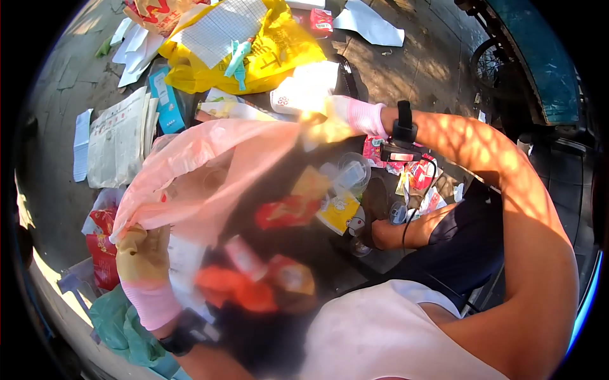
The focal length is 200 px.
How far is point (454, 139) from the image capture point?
0.679ft

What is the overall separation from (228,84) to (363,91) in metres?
0.419

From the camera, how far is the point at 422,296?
0.288m

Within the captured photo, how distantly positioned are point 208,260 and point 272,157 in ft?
1.234

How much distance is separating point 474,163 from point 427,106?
0.595 m

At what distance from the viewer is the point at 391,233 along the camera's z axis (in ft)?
1.722

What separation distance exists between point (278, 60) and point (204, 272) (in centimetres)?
61.4

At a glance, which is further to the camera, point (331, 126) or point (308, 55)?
point (308, 55)

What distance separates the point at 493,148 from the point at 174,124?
2.146ft

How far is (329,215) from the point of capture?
0.599 m

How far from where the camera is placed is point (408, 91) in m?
0.591

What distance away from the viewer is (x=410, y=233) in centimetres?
44.9

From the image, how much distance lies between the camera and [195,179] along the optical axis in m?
0.414

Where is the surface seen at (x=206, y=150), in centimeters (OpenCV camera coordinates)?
(-15.6, -7.6, 25.3)

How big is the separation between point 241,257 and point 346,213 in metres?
0.352

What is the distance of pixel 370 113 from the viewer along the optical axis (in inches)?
10.08

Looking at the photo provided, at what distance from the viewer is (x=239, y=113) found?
1.426ft

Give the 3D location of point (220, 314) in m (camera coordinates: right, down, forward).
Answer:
(-0.239, 0.299, 0.414)

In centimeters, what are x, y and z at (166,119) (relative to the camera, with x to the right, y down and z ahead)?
(-38.0, -21.8, 37.3)
